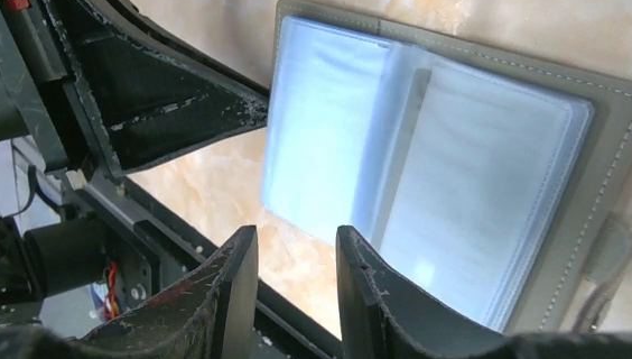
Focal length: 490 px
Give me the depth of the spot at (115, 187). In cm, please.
43.8 cm.
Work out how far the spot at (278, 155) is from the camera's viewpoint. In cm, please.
23.9 cm.
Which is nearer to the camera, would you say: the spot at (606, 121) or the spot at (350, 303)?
The spot at (350, 303).
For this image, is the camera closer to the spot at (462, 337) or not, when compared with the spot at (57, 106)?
Yes.
